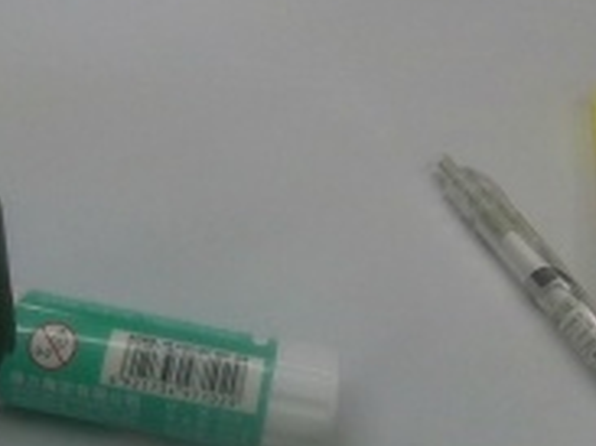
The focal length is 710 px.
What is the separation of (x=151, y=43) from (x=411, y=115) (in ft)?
0.347

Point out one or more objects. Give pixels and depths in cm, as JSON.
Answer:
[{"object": "glue stick", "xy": [167, 376], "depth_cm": 14.5}, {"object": "pen", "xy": [571, 317], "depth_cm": 19.4}]

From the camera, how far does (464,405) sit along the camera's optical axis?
7.09 inches

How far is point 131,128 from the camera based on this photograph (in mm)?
237

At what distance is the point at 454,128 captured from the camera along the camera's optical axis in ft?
0.860

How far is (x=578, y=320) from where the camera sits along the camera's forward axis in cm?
19.3

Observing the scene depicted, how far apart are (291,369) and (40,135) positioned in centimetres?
13.1

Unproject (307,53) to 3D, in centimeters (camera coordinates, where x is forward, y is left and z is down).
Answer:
(28.5, -0.4, -6.9)

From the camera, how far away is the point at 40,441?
0.518 ft

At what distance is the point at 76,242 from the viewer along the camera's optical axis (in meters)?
0.200

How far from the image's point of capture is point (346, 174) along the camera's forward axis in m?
0.236

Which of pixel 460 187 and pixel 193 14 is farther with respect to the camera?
pixel 193 14

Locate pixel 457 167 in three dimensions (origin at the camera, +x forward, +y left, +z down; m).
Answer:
(0.235, -0.052, -0.018)

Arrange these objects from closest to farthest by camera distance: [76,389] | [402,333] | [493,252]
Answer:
[76,389]
[402,333]
[493,252]

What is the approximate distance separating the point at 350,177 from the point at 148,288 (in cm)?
7.9

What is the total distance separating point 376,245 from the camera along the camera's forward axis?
0.703 ft

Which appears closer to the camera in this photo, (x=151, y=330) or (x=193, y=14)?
(x=151, y=330)

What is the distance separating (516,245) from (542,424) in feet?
0.174
